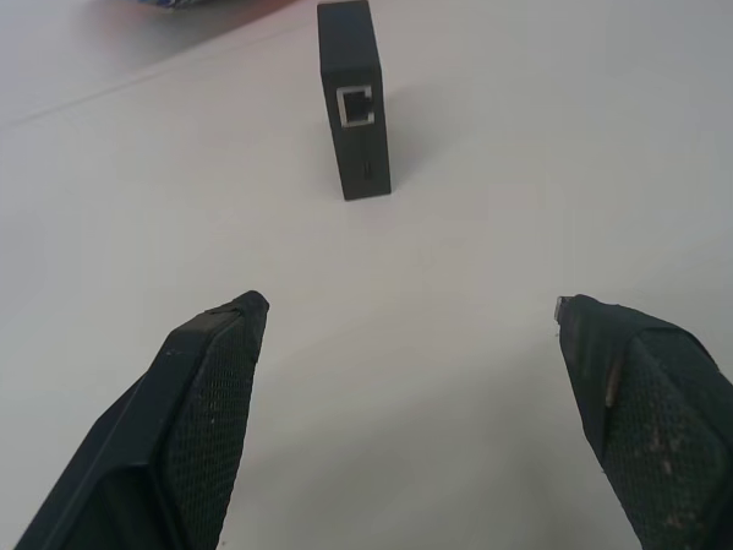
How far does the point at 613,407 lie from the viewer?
77 mm

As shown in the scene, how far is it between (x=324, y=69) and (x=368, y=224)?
0.06 m

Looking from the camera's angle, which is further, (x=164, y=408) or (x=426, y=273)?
(x=426, y=273)

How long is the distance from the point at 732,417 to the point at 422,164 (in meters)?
0.16

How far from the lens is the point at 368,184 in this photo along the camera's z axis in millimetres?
181

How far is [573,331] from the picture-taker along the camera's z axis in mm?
92

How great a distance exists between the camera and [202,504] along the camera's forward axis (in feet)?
0.22

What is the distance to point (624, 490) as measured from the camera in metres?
0.07

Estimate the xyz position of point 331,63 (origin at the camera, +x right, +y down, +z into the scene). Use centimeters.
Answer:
(-1.1, -6.7, 15.2)

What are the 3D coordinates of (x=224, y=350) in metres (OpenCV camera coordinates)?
(-0.023, 0.012, 0.079)

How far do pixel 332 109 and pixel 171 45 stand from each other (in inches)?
7.47

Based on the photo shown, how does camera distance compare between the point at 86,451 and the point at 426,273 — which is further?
the point at 426,273

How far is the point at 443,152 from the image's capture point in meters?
0.20

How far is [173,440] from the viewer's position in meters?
0.06

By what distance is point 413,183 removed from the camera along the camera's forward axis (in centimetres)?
19.5

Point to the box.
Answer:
(353,97)

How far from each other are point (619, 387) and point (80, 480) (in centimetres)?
7.7

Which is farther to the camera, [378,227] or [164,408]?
[378,227]
